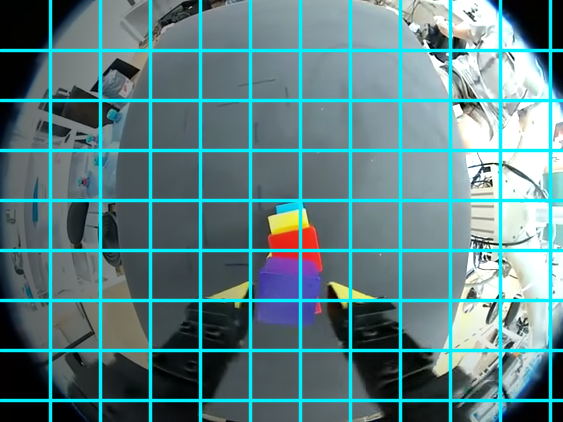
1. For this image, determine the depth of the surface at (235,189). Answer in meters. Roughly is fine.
About 0.23 m.
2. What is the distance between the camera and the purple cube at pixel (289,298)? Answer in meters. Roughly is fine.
About 0.10 m.
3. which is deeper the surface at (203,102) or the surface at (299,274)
The surface at (203,102).
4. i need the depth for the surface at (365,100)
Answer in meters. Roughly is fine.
About 0.22 m.
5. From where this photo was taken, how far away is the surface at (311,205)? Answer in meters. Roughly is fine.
About 0.23 m.
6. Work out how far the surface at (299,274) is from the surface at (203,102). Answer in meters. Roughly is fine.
About 0.29 m.
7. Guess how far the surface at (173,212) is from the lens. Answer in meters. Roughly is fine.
About 0.24 m.
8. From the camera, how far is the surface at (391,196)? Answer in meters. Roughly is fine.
About 0.23 m.
